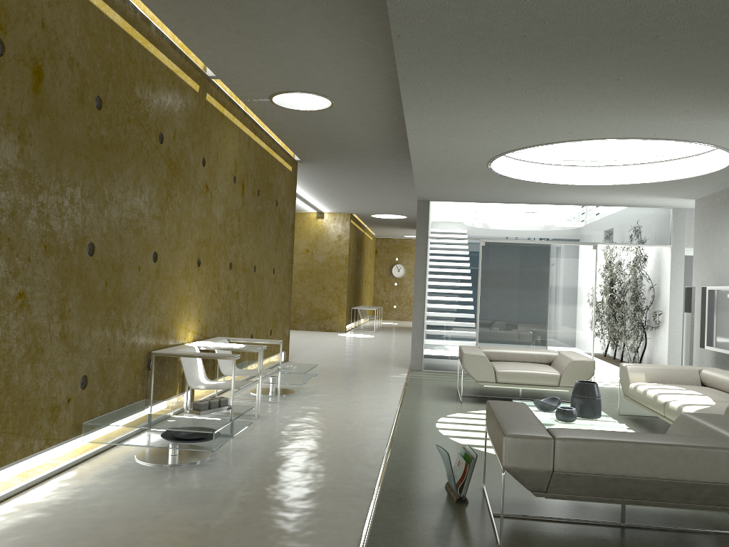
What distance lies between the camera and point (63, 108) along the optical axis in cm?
391

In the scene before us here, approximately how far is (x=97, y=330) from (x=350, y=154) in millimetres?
5941

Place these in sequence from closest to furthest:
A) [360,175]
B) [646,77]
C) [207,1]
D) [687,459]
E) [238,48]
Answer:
[687,459]
[646,77]
[207,1]
[238,48]
[360,175]

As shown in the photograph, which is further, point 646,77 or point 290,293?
point 290,293

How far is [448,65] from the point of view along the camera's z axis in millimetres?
3993

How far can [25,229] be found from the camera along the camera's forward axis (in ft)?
11.8

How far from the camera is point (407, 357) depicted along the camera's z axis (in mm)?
11846

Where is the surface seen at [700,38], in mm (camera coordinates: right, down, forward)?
(1822, -1274, 3419)

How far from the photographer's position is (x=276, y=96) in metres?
7.11

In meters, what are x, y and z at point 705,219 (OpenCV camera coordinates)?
(4.58, -0.73, 8.49)

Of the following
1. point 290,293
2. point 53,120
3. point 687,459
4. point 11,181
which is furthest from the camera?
point 290,293

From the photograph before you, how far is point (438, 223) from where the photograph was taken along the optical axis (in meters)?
10.0

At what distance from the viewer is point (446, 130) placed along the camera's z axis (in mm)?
5631

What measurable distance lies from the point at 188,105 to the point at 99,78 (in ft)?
5.16

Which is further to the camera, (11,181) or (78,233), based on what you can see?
(78,233)

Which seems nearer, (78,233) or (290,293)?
(78,233)

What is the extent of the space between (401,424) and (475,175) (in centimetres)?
333

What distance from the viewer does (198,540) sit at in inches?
122

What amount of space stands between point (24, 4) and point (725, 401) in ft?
19.7

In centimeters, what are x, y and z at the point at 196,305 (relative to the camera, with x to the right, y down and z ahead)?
(-166, 32, 627)

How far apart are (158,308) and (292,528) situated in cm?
271

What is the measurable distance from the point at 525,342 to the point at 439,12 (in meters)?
7.31

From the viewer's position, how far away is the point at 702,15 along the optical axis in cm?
315
